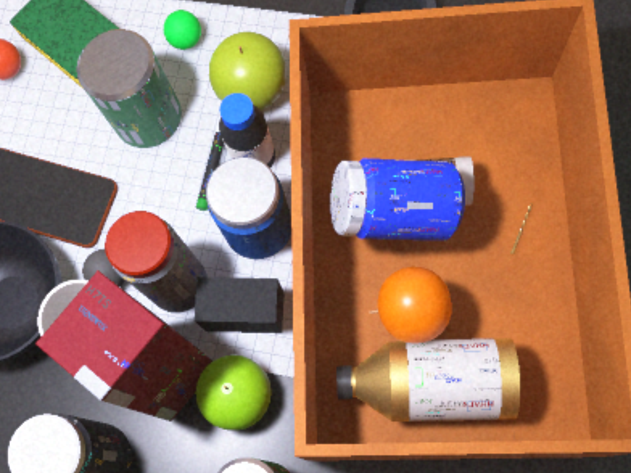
Distance of the box near (x=124, y=351) from camera < 25 centimeters? Answer in JSON. -> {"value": false}
Does the jar near (x=153, y=259) lie beyond 30 centimeters of the camera? Answer in JSON. -> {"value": true}
What distance separates the box near (x=124, y=351) from the jar near (x=153, y=259), in cm? Answer in JSON. -> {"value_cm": 10.0}
dist the bottle near (x=437, y=380) to the block near (x=239, y=304), in cm? Answer in JSON. -> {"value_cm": 18.8}
How far would I have to move to get from the surface at (x=425, y=258) to the surface at (x=36, y=42) in a straight line, in cm? Answer in JSON. -> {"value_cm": 46.9}
